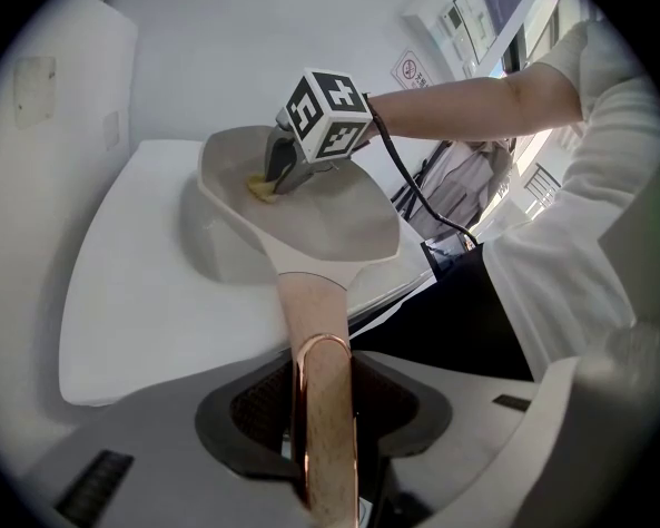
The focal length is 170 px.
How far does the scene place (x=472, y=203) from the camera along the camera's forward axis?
2.418ft

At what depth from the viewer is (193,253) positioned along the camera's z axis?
0.140m

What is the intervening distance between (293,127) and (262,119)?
250mm

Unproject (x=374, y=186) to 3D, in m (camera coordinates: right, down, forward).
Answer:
(0.091, -0.156, 0.317)

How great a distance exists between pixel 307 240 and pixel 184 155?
26.9 centimetres

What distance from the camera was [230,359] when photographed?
10.7 cm

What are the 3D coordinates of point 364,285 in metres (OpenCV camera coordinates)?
(0.051, 0.032, 0.244)

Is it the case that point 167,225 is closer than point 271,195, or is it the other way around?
point 167,225

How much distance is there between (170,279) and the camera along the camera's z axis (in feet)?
0.366

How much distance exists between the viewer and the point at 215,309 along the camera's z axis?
0.400ft

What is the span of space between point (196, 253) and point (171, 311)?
6.7 cm

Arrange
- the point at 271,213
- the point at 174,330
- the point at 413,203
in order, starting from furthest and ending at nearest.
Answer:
the point at 413,203, the point at 271,213, the point at 174,330

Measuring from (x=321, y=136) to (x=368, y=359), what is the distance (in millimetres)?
190

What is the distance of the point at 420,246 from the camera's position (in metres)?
0.484

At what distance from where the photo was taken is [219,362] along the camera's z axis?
3.99 inches

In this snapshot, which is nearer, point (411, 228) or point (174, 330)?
point (174, 330)

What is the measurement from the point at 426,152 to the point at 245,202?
808 millimetres

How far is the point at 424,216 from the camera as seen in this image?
36.15 inches

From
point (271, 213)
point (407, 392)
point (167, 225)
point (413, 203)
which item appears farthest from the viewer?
point (413, 203)

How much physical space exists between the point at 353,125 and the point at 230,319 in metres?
0.225

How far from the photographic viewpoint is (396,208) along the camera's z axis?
0.831m

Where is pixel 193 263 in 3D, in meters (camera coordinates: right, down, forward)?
(-0.132, -0.001, 0.133)
